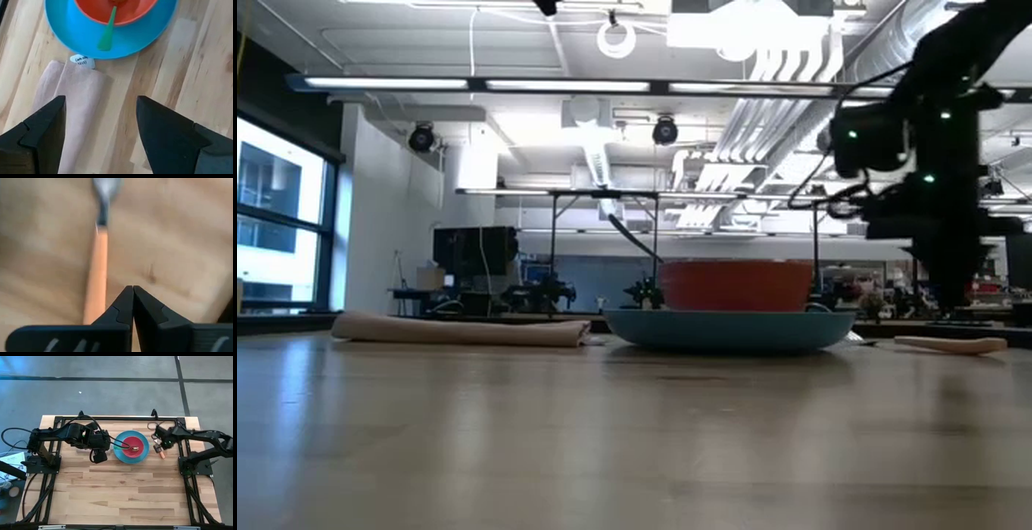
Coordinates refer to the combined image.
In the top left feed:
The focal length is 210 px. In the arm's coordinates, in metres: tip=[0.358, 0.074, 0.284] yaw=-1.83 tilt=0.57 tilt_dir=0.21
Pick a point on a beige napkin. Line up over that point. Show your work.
Beige napkin: pixel (74, 104)
Spot straight below the gripper: (136, 103)
Offset right in the picture ≈ -0.117 m
Offset up in the picture ≈ 0.000 m
Picture right, in the arm's axes = (cos(yaw), sin(yaw)) = (cos(-1.83), sin(-1.83)) = (-0.256, -0.967)
Picture up, in the arm's axes = (-sin(yaw), cos(yaw)) = (0.967, -0.256)
Move = offset right × picture right + offset up × picture up = -0.117 × (-0.256, -0.967) + 0.000 × (0.967, -0.256) = (0.030, 0.113) m
Target = tip + move = (0.358, 0.074) + (0.030, 0.113) = (0.388, 0.187) m
Length of the move = √(0.030² + 0.113²) = 0.117 m
Already lined up (within 0.02 m)? 0.117 ≥ 0.02, so no
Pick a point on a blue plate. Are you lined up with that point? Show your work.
Blue plate: pixel (61, 6)
Spot straight below the gripper: (136, 103)
Offset right in the picture ≈ -0.142 m
Offset up in the picture ≈ 0.201 m
Picture right, in the arm's axes = (cos(yaw), sin(yaw)) = (cos(-1.83), sin(-1.83)) = (-0.256, -0.967)
Picture up, in the arm's axes = (-sin(yaw), cos(yaw)) = (0.967, -0.256)
Move = offset right × picture right + offset up × picture up = -0.142 × (-0.256, -0.967) + 0.201 × (0.967, -0.256) = (0.231, 0.086) m
Target = tip + move = (0.358, 0.074) + (0.231, 0.086) = (0.589, 0.160) m
Length of the move = √(0.231² + 0.086²) = 0.246 m
Lined up (within 0.02 m)? 0.246 ≥ 0.02, so no
